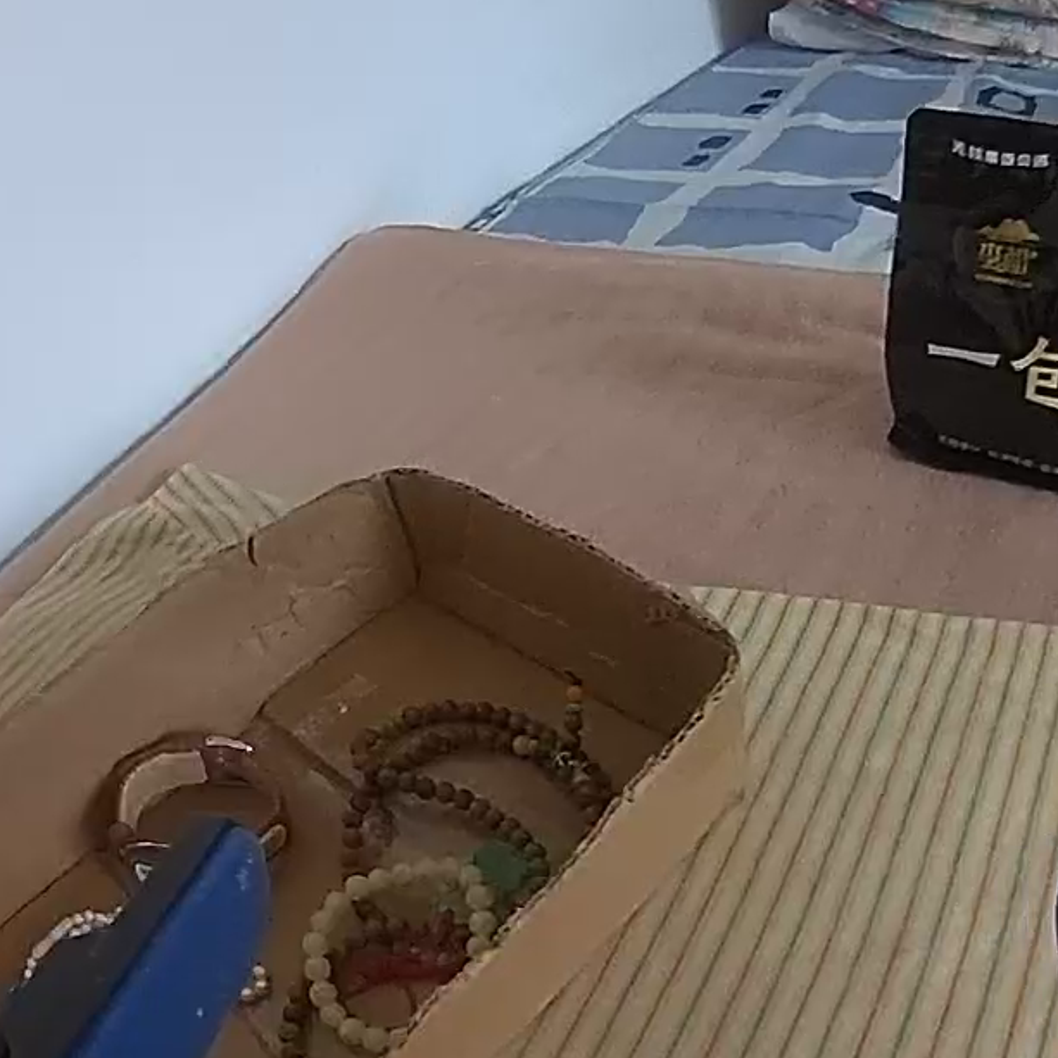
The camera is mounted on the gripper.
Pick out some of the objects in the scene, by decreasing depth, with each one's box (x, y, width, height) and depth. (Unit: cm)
- beaded bracelet: [343, 683, 270, 209], 34.0 cm
- brown bangle bracelet: [105, 734, 183, 150], 32.7 cm

